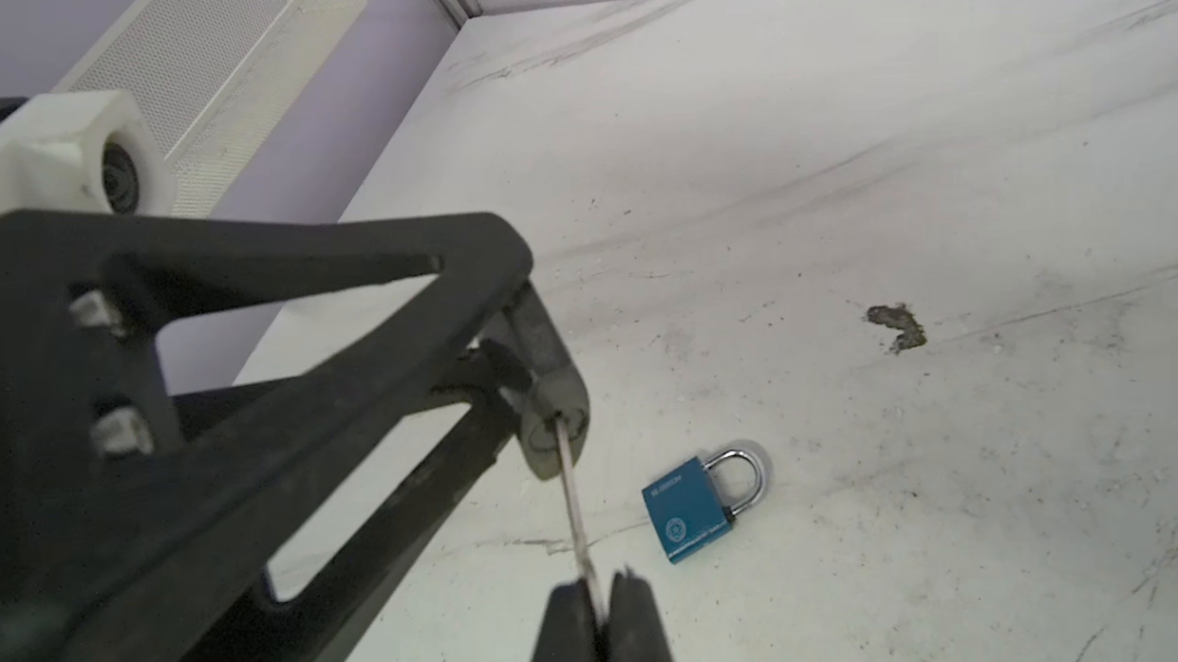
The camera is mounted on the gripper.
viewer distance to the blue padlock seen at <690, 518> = 315 millimetres
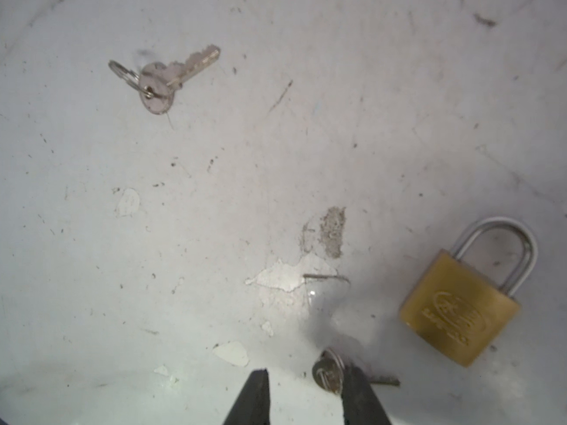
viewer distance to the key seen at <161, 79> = 127 millimetres
